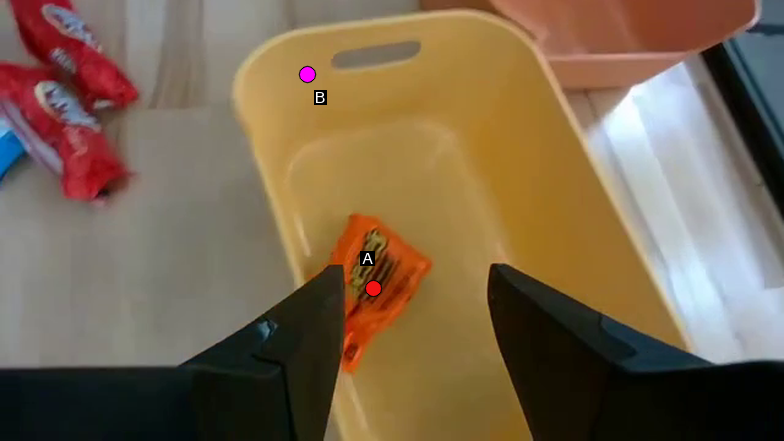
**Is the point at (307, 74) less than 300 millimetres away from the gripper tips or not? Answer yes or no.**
Yes

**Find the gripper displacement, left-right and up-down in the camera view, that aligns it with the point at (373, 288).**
18 millimetres to the left, 46 millimetres down

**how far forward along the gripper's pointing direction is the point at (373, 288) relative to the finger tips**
Approximately 77 millimetres

